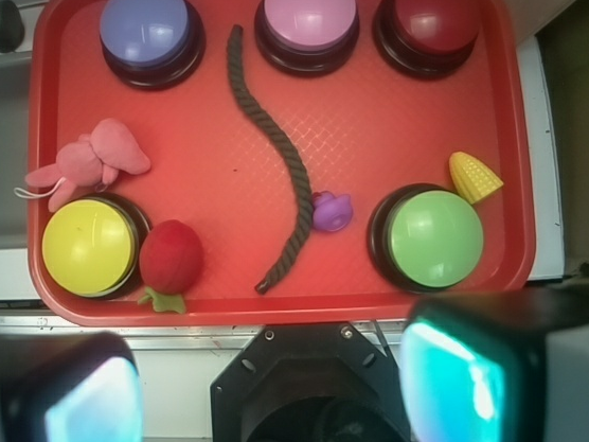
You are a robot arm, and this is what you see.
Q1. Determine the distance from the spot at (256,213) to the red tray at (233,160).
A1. approximately 4.6 cm

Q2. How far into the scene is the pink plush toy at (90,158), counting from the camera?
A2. approximately 24.3 cm

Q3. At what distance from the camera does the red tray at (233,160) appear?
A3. approximately 27.7 cm

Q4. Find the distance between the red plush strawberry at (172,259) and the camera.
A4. approximately 23.6 cm

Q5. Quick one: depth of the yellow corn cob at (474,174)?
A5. approximately 26.8 cm

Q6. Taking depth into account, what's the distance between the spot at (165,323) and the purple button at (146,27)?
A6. approximately 22.2 cm

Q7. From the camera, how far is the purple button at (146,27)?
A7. approximately 24.8 cm

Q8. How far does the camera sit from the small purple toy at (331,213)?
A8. approximately 26.3 cm

